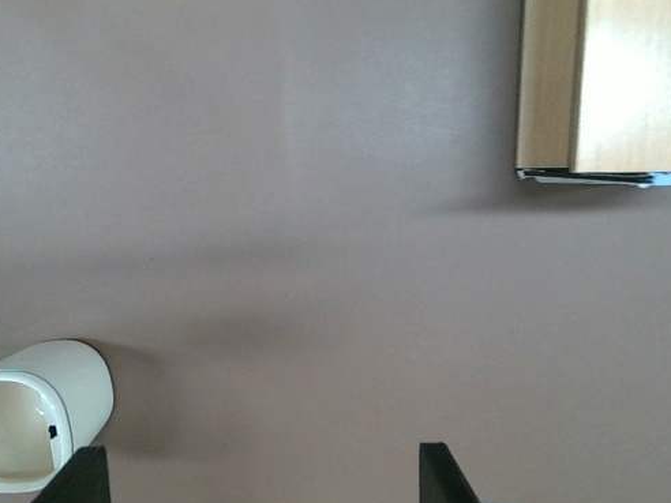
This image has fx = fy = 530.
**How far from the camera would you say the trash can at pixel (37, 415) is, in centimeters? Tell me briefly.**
Around 54 centimetres.

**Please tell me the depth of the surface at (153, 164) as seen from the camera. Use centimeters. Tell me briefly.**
It's about 60 centimetres away.

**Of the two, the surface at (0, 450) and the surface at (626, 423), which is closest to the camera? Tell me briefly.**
The surface at (0, 450).

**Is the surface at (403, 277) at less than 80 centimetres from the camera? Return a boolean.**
True

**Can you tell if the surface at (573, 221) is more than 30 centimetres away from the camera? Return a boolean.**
True

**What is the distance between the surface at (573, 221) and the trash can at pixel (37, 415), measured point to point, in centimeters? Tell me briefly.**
Looks like 63 centimetres.

